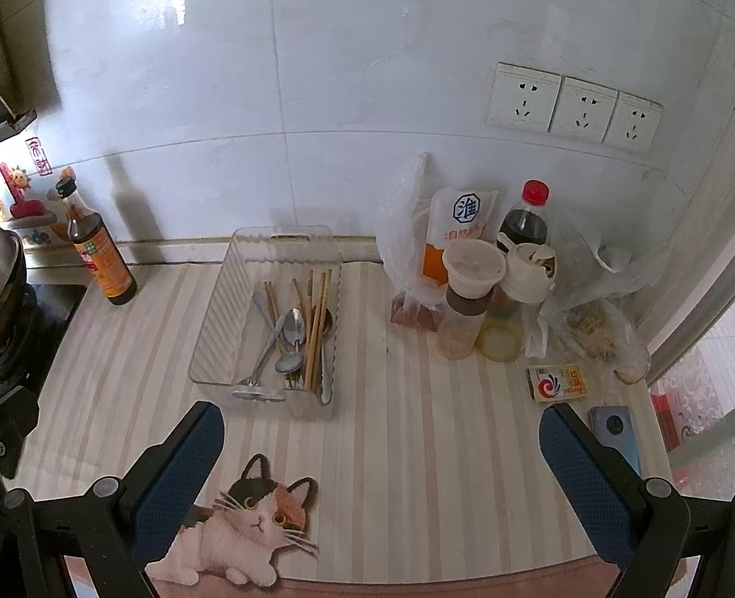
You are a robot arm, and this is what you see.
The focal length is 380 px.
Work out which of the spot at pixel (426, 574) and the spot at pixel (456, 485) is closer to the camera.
spot at pixel (426, 574)
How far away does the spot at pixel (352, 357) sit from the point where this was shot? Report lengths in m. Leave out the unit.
0.503
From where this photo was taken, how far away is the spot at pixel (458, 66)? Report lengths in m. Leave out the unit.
0.350
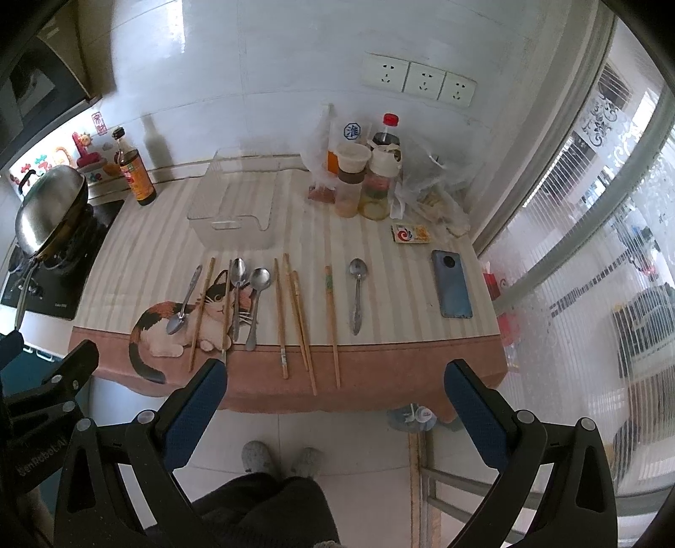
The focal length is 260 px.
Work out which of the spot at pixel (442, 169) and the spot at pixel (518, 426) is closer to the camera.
spot at pixel (518, 426)
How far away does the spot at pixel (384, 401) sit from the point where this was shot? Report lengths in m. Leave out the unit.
0.423
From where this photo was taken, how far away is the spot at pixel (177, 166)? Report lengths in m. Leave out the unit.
0.540
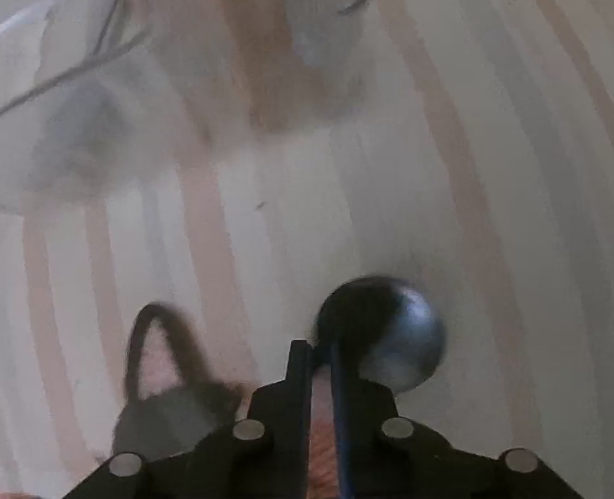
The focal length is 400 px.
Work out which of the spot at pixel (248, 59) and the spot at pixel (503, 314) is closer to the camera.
spot at pixel (503, 314)
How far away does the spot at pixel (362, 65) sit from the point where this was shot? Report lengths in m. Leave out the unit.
0.154
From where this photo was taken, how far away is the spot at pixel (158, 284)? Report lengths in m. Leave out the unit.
0.145
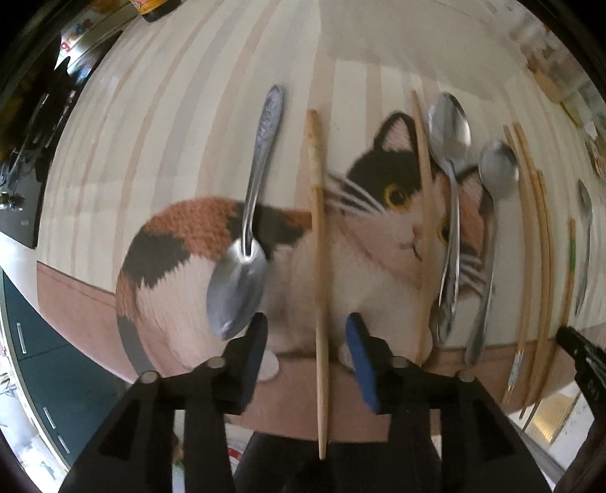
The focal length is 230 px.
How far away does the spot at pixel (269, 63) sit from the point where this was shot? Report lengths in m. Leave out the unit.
0.134
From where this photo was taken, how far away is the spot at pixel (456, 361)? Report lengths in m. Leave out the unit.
0.126
